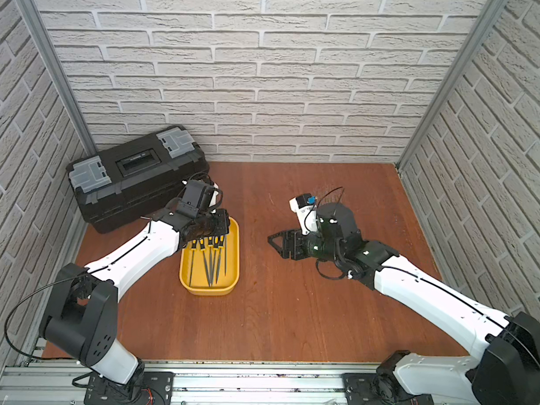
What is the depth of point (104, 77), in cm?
100.1
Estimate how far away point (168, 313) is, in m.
0.879
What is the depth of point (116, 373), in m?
0.596
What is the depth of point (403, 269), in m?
0.533
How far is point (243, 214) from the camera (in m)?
1.086
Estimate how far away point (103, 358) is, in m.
0.488
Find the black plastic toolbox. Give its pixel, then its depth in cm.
(111, 186), 93.3 cm
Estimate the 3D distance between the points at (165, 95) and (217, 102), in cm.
17.1
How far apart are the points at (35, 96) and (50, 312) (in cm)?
67.3
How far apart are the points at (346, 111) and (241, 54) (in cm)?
42.2
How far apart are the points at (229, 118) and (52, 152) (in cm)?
57.4
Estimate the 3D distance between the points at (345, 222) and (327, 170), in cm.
64.5
